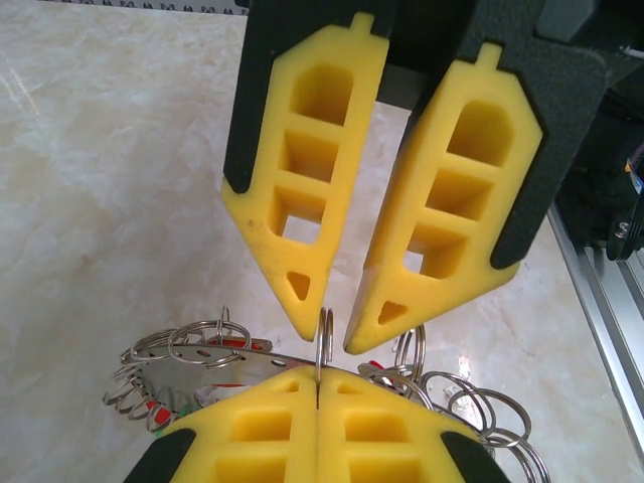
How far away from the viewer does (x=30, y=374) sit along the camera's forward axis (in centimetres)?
23.6

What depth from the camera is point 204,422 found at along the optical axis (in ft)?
0.218

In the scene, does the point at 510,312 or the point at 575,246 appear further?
the point at 575,246

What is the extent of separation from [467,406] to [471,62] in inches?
8.70

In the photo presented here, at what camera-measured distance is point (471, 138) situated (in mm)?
81

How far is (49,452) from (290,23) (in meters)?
0.251

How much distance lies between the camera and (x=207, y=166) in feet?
1.132

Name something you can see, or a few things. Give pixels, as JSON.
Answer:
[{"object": "small silver split ring", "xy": [324, 332]}]

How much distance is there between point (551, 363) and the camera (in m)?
0.255

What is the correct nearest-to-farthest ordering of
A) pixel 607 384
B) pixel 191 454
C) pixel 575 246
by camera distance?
pixel 191 454
pixel 607 384
pixel 575 246

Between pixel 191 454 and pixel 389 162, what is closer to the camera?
pixel 191 454

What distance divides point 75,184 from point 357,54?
327 mm

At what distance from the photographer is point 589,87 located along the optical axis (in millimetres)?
69

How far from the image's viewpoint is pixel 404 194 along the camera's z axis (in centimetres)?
7.8

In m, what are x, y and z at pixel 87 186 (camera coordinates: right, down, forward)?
(-0.189, -0.048, 0.325)

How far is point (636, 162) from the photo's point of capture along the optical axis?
0.339 meters

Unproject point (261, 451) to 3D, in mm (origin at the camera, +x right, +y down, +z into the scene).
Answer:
(-8, 31, 59)

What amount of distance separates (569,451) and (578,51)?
0.241 meters
